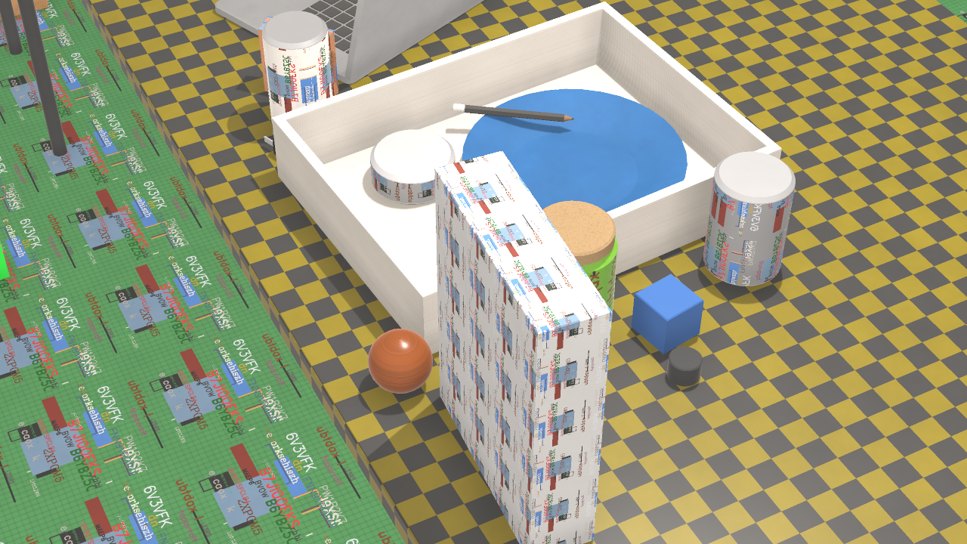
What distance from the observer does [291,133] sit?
1.534 m

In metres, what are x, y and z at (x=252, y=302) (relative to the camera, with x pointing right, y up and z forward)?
(-0.410, -0.054, 2.788)

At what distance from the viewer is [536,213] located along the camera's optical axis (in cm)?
116.6

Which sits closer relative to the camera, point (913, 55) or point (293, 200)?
point (293, 200)

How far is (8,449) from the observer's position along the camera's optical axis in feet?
8.324

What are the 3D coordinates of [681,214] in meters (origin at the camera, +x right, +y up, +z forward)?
(0.189, 0.054, 1.496)

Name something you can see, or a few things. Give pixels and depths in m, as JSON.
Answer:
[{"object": "box", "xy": [520, 350], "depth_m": 1.123}]

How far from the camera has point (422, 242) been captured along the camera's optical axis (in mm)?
1525

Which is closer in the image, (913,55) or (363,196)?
(363,196)

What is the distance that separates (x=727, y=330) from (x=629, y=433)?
159mm

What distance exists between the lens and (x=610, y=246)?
1.342m

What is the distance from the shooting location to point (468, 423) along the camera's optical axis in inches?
51.77

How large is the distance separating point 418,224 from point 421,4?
0.994 ft

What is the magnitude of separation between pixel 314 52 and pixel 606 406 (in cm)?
48.1

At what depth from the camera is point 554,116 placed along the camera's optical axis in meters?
1.633

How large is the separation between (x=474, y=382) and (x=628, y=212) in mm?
275

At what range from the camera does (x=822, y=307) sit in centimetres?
146.5

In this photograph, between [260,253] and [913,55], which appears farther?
[913,55]
